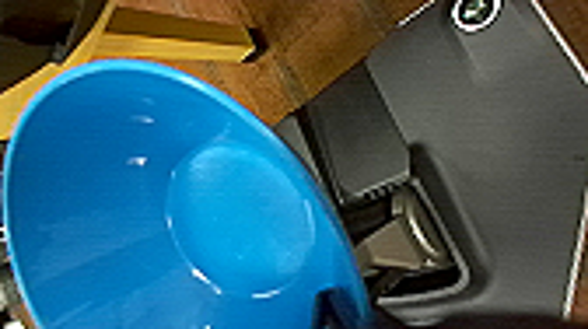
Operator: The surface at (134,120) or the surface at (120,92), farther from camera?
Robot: surface at (134,120)
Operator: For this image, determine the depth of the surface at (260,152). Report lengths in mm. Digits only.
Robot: 159
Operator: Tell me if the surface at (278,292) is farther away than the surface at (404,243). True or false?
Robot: False
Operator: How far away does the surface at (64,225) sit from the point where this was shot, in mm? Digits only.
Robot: 164
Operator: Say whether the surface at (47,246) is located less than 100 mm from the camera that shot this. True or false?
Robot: False
